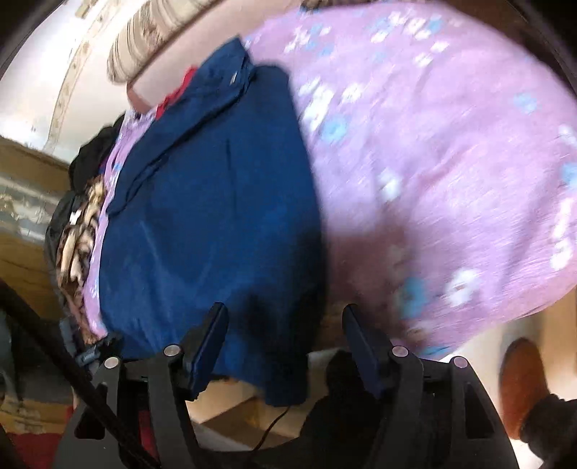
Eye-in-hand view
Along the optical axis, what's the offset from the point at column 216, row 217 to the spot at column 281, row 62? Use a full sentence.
The distance from the camera to the spot at column 281, row 62 minus the distance to the point at column 216, row 217 comes out to 1.2 in.
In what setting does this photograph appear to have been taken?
On a bed, likely in a bedroom
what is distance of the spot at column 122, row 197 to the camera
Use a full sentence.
The spot at column 122, row 197 sits 16.9 in from the camera.
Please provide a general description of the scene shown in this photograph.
A dark blue garment is spread out on a bed covered with a purple floral fabric. Pillows and some other bunched-up fabrics lie along the far and left sides of the bed. Dark gripper fingers are visible at the bottom of the view, close to the near end of the garment.
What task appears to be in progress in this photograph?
Apparently handling or folding clothing
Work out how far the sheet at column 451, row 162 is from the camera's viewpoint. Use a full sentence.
The scene depth at the sheet at column 451, row 162 is 3.9 in.
